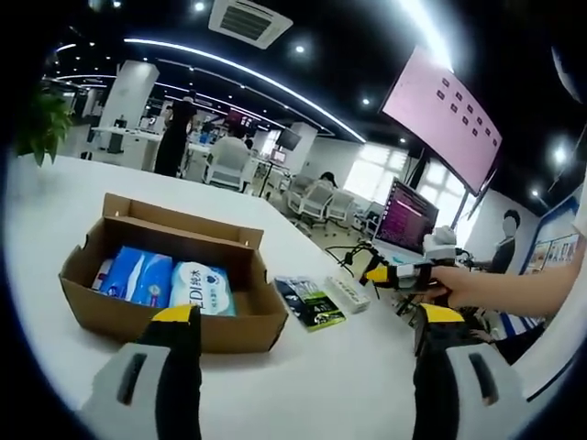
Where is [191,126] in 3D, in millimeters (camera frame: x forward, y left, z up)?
(2061, 1556, 1324)

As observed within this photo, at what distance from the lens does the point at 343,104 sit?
3.779 m

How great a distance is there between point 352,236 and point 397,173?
209.8 cm

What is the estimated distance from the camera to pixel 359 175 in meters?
5.300

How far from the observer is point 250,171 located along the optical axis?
16.744 feet

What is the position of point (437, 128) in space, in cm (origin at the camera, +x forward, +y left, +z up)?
(51.0, -46.9, 33.6)

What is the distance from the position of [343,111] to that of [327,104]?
412mm

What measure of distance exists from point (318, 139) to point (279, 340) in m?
6.792

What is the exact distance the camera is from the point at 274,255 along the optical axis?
1.773ft

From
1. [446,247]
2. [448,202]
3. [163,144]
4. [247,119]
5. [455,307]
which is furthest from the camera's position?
[448,202]

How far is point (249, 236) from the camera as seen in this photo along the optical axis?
40.4 cm

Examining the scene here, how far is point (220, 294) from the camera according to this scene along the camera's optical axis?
0.231 m

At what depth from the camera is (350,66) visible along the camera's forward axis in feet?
7.493

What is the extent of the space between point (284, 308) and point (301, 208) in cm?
279.6

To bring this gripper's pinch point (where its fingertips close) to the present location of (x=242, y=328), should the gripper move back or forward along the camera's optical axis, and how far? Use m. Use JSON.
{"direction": "forward", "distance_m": 0.064}

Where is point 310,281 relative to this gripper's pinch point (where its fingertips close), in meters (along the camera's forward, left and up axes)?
(0.351, -0.016, -0.099)

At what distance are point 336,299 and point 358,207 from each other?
4.545 metres

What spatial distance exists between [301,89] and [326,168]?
2.784 metres

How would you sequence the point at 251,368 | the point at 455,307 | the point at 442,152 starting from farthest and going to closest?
1. the point at 442,152
2. the point at 455,307
3. the point at 251,368

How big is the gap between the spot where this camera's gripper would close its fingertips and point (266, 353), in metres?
0.183

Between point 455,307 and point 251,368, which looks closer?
point 251,368

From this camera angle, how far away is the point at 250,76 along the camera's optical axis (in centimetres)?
356.1

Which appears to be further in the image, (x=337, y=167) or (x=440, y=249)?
(x=337, y=167)

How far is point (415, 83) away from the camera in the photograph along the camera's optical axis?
0.440 m

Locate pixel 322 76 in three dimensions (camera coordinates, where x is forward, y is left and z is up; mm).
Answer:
(2879, -324, 2770)

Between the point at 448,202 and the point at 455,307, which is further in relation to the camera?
the point at 448,202

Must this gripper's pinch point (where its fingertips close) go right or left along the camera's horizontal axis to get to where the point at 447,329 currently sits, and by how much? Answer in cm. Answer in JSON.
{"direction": "right", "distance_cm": 7.4}
